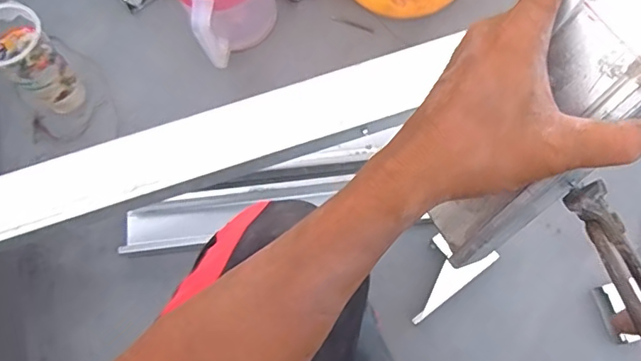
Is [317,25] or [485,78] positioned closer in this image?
[485,78]

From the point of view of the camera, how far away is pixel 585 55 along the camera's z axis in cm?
27.3

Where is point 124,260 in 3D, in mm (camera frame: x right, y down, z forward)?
(-273, 114, 743)

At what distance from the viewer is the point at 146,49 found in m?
0.854

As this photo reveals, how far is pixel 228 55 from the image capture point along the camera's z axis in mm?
828

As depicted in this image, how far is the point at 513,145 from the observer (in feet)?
0.860

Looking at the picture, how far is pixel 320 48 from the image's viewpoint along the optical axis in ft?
2.794

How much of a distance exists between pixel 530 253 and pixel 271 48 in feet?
1.635

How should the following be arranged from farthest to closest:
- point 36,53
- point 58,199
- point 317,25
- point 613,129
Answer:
point 317,25, point 36,53, point 58,199, point 613,129

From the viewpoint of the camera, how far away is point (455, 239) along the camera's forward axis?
353 millimetres

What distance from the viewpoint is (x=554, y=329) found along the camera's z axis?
657mm

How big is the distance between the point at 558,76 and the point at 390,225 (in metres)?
0.122

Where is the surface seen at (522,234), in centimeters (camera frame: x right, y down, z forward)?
(27.6, 7.4, 69.8)

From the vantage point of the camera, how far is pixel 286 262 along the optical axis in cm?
29.8

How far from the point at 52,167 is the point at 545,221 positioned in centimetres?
62.0

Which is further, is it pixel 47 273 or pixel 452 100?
pixel 47 273

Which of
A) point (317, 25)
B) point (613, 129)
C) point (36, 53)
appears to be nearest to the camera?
point (613, 129)

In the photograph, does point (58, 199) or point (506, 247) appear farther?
point (506, 247)

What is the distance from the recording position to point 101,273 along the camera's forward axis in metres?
0.734

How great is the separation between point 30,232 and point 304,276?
0.431 m

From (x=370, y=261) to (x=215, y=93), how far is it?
60.6 centimetres

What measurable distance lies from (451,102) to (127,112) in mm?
665

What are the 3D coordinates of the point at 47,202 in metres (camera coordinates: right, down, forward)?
(-0.305, 0.027, 0.608)
